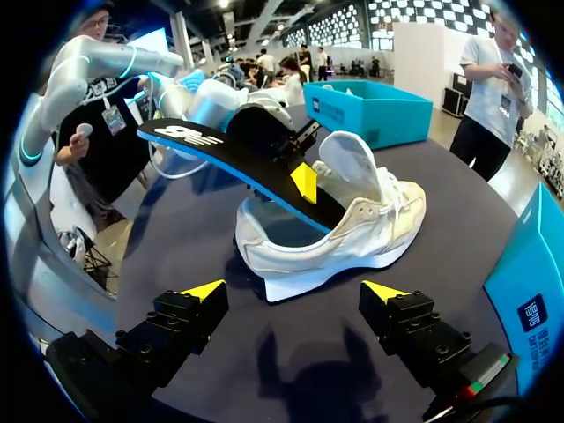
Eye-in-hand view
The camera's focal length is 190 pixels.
(1) Give me the depth of pixel column 241, row 259.
A) 1.036 m B) 0.527 m C) 0.268 m
Solution: C) 0.268 m
(2) What is the distance between the camera and pixel column 251, row 356?
A) 0.095 m B) 0.029 m C) 0.052 m D) 0.171 m
Solution: D) 0.171 m
(3) Is pixel column 440, row 204 further back in the scene than pixel column 404, row 151?
A) No B) Yes
Solution: A) No
(4) How far does pixel column 251, row 356 sit from pixel column 294, row 93?
A) 2.062 m B) 0.990 m
Solution: A) 2.062 m
(5) What's the camera depth reading for pixel column 294, row 93?
A) 1.029 m B) 1.634 m
Solution: B) 1.634 m
(6) the camera and pixel column 235, row 182 more than 0.3 m apart?
A) Yes B) No
Solution: A) Yes
(7) In three-dimensional space, how far apart are pixel column 241, row 259 and pixel column 404, row 151?
A) 0.113 m B) 0.482 m C) 0.233 m D) 0.054 m
Solution: B) 0.482 m
